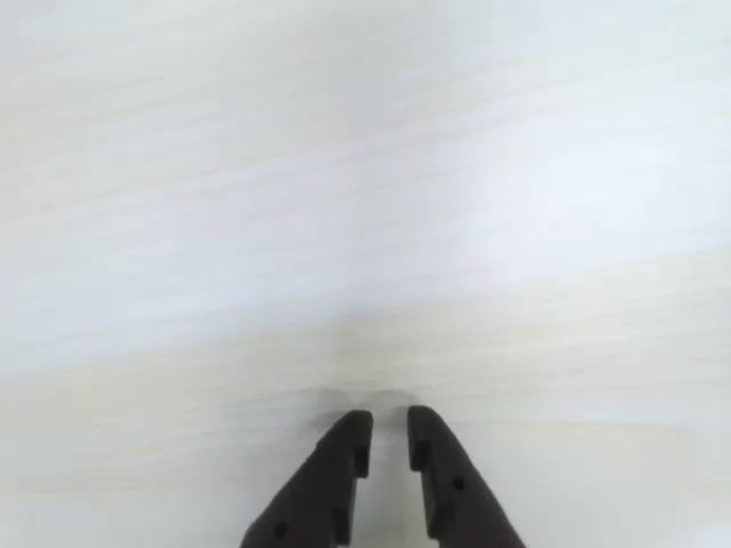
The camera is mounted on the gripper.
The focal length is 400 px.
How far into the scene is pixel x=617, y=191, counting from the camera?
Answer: Approx. 11.5 cm
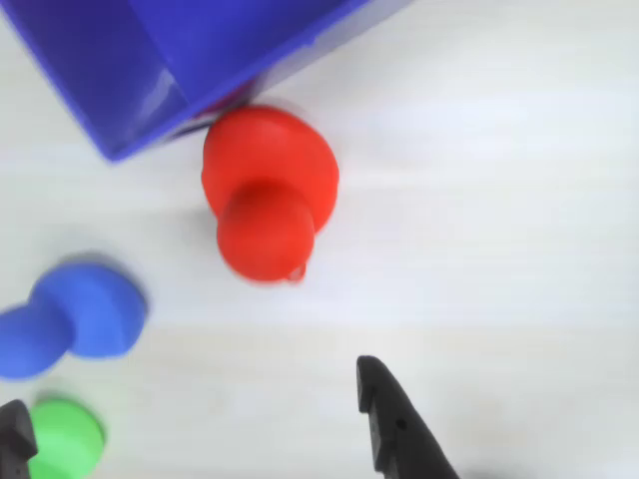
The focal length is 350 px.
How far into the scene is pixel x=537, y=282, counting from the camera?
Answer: Approx. 15.9 cm
